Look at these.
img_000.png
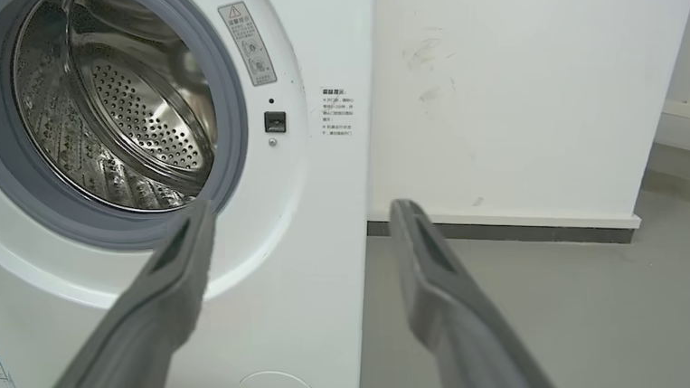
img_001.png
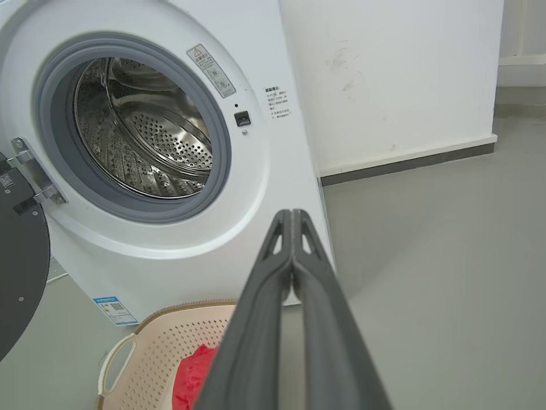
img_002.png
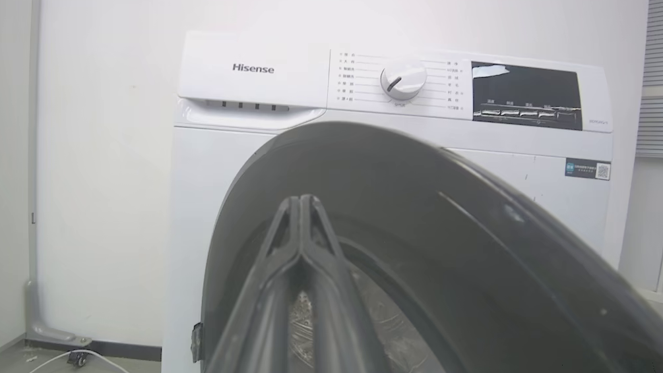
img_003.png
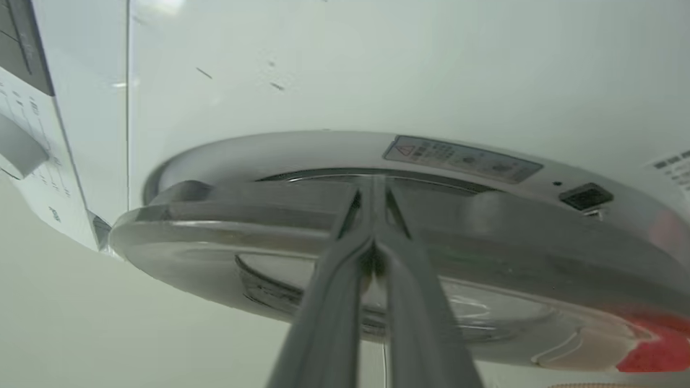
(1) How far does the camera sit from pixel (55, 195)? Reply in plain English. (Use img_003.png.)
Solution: The depth is 33.9 cm.
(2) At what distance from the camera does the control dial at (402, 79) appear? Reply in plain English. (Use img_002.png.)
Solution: 42.0 cm, roughly.
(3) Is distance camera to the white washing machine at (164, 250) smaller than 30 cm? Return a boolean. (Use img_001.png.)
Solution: False
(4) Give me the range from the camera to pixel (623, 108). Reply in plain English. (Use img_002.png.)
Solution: Approximately 112.1 cm.
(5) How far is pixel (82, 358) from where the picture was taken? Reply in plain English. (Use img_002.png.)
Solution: Around 96.4 cm.
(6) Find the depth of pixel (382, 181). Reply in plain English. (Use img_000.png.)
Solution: The camera is 110.8 cm from pixel (382, 181).
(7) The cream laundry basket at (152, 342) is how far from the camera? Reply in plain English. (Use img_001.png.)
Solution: That's 60.4 cm.
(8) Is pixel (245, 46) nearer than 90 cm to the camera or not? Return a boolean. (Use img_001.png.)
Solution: True
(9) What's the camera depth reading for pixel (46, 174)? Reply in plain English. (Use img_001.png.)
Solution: About 54.7 cm.
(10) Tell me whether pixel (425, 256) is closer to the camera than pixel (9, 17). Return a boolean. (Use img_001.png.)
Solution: False
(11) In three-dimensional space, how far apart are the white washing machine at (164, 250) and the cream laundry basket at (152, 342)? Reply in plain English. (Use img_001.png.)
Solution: approx 19.4 cm
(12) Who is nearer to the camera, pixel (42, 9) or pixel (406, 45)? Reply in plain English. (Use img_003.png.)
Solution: Pixel (406, 45) is nearer the lens.
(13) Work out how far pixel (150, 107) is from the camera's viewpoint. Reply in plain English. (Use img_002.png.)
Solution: Roughly 96.6 cm.
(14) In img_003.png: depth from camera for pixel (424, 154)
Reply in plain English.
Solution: The camera is 17.8 cm from pixel (424, 154).
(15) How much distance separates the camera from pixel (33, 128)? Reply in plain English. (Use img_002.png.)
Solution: Pixel (33, 128) sits about 93.0 cm away.
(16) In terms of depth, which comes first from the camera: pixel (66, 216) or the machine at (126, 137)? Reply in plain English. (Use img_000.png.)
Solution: pixel (66, 216)
